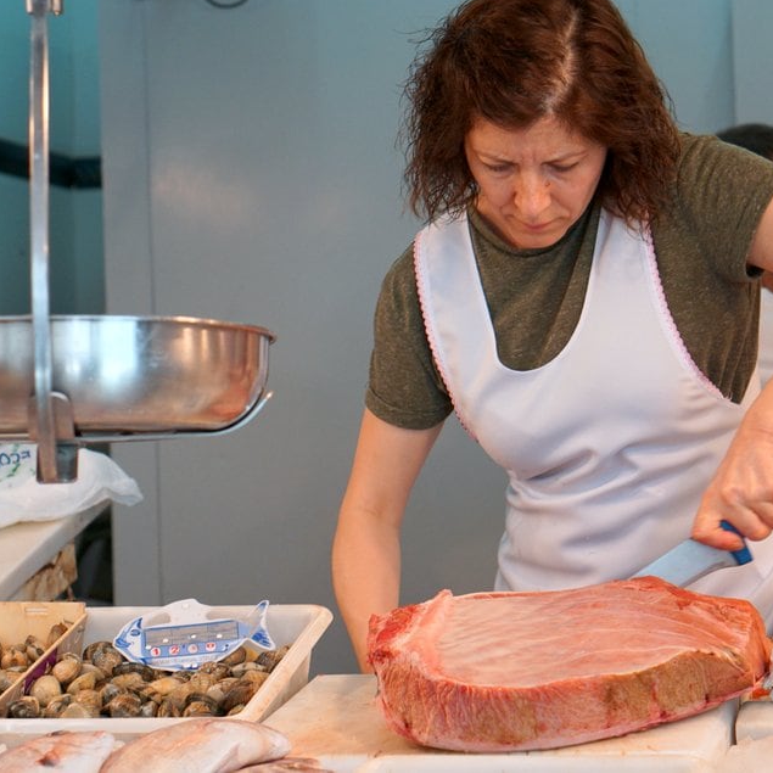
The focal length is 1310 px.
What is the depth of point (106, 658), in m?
1.78
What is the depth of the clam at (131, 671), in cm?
173.7
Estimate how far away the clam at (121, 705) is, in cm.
159.6
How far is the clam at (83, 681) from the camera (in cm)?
168.9
